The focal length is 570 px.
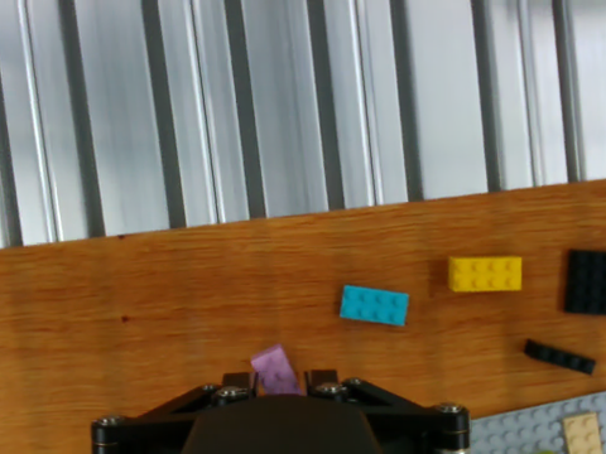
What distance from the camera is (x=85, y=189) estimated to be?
28.0cm

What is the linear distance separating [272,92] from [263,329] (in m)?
0.119

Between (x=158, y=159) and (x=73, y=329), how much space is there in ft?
0.311

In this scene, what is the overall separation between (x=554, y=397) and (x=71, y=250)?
25.4cm

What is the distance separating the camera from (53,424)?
28.1 centimetres

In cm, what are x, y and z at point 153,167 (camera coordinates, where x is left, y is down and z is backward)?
(7.4, -3.0, -28.1)

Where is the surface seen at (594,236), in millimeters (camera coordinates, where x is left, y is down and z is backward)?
(-146, 5, -292)

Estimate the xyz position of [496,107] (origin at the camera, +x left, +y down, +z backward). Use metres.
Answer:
(-0.096, -0.059, -0.289)

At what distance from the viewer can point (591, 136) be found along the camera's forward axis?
0.292 meters

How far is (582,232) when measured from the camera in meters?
0.292

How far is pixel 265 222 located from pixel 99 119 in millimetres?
96

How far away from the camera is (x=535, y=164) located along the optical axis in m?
0.291

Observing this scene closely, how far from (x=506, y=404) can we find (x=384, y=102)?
0.164m

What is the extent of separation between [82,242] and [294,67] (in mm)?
136

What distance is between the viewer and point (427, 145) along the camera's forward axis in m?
0.288

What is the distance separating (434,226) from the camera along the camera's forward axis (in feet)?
0.946

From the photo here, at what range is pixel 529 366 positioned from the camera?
292mm

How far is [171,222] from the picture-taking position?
0.926 feet
